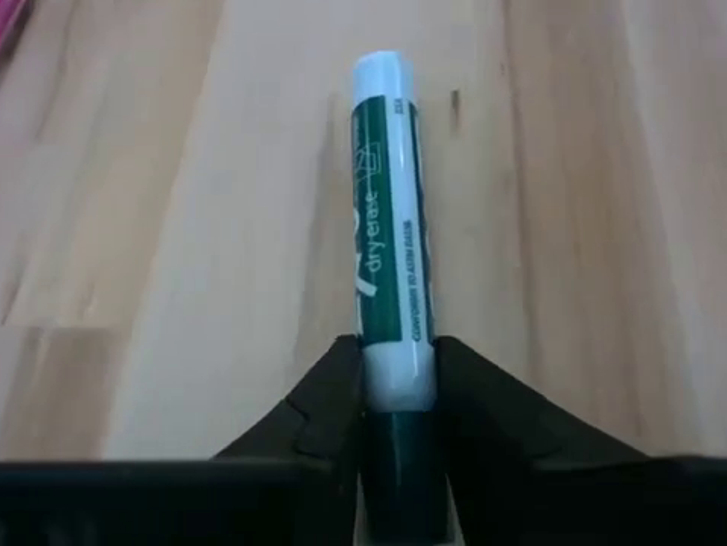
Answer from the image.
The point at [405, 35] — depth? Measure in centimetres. 14.9 centimetres
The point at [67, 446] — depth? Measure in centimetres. 11.1 centimetres
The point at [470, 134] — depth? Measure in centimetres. 13.2 centimetres
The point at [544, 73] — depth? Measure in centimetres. 13.7 centimetres
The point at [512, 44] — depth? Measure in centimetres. 14.2 centimetres
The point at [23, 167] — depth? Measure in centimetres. 14.7 centimetres
